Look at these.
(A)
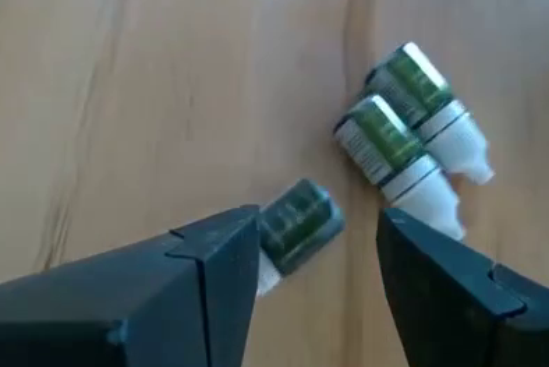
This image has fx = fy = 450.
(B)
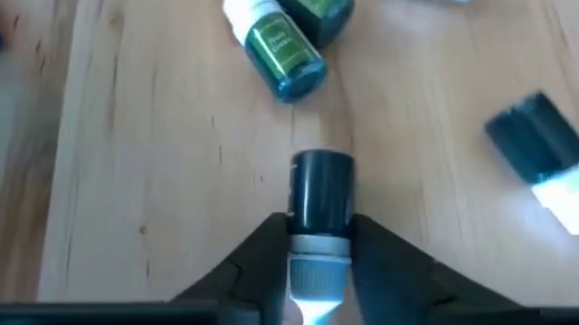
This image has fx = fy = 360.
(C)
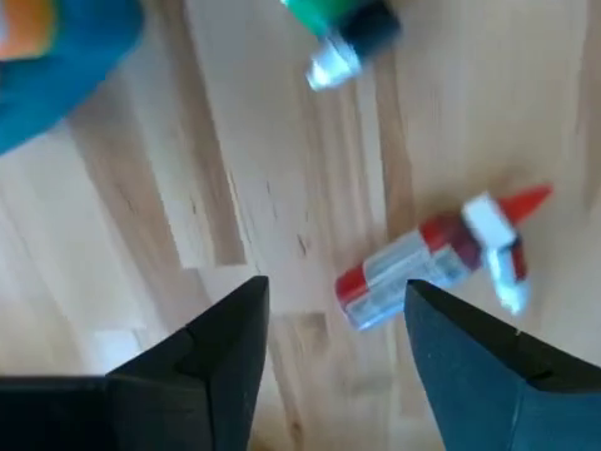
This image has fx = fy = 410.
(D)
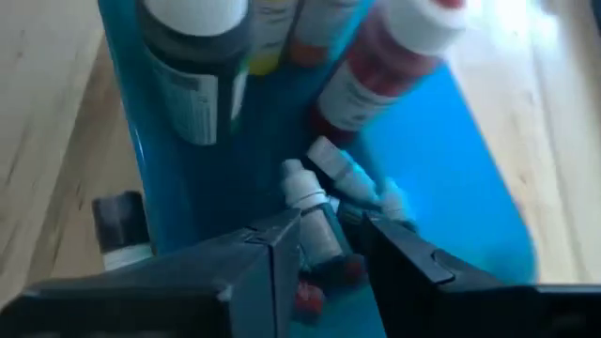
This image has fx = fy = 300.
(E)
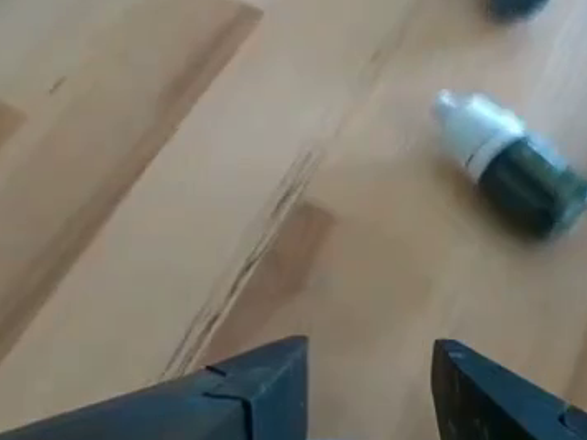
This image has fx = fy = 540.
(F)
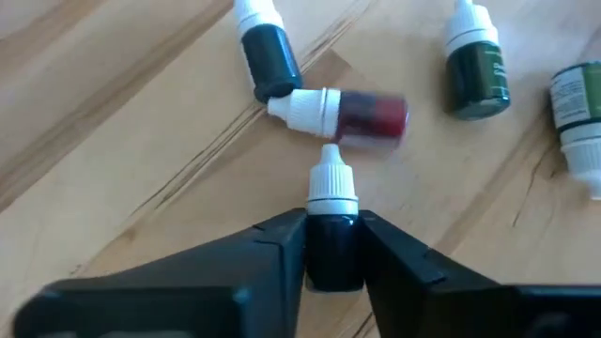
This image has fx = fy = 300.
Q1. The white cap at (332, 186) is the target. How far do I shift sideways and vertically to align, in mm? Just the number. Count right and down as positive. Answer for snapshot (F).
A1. (-3, -18)

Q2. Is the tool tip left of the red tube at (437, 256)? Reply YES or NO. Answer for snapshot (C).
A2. YES

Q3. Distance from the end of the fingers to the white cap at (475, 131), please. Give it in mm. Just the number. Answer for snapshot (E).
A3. 68

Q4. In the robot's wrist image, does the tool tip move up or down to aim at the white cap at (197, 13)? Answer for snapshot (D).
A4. up

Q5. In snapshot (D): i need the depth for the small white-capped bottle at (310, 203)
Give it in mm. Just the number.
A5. 129

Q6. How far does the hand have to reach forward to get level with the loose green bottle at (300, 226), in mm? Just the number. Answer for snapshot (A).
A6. 9

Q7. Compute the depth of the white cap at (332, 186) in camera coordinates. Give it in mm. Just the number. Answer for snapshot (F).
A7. 94

